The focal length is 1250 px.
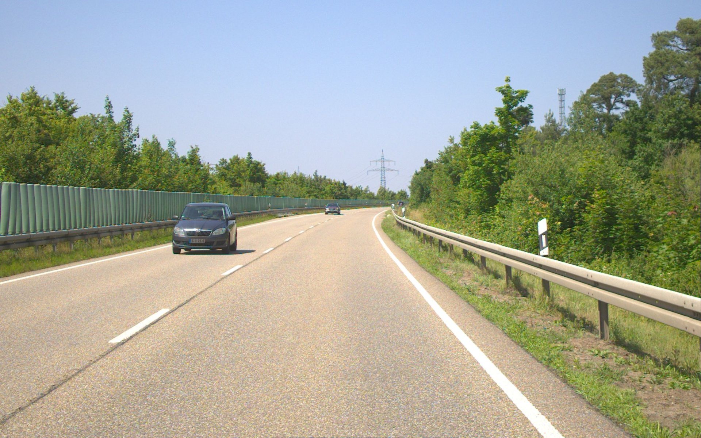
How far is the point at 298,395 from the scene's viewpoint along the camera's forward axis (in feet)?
32.1

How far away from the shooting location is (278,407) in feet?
30.9

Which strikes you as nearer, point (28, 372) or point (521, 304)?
point (28, 372)

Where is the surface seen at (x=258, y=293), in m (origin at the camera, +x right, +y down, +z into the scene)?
(-1.46, 1.28, 20.43)

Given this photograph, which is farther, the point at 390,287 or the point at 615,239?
the point at 615,239

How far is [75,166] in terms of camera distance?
1837 inches

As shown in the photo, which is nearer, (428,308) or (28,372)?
(28,372)

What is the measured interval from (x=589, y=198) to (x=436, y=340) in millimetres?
23934

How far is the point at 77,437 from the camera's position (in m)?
8.15

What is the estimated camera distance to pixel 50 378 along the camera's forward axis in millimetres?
10657

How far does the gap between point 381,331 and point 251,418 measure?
605 cm

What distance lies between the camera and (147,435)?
26.9ft

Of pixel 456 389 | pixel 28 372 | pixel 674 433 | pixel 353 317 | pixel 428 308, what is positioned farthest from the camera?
pixel 428 308

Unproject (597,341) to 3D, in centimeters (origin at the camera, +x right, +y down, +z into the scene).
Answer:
(281, 142, 1408)

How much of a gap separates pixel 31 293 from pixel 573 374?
450 inches

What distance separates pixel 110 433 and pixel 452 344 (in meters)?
5.94

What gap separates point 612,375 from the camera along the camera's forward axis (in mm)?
10980

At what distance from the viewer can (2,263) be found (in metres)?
27.0

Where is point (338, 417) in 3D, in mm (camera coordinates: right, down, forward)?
(-71, 1425, 8862)

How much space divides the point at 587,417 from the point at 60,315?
30.0 feet

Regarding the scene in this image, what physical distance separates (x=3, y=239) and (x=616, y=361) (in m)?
17.0

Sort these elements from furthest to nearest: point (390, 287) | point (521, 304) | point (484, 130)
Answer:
point (484, 130) > point (390, 287) > point (521, 304)

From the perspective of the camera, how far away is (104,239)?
39346 millimetres
